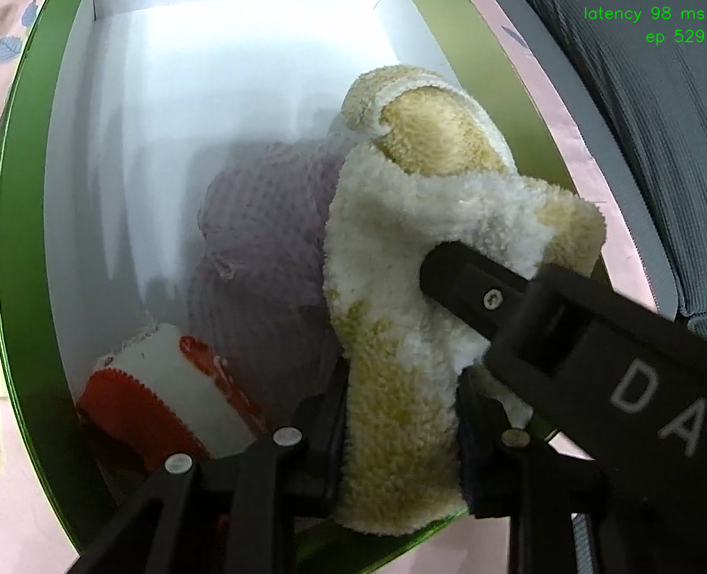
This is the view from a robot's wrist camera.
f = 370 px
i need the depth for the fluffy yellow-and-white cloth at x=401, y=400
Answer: 9.0 centimetres
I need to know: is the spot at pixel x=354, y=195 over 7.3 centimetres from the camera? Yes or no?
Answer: Yes
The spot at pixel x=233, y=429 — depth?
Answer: 9.2 centimetres
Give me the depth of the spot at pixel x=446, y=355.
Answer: 9.4 centimetres
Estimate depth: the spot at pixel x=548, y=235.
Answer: 8.9 centimetres
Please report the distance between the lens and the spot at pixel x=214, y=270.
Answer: 13.2 centimetres
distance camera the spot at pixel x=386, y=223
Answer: 10.3 centimetres
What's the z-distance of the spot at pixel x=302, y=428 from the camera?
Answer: 8.6 centimetres
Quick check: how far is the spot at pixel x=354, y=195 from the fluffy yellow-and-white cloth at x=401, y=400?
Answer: 6.0 centimetres
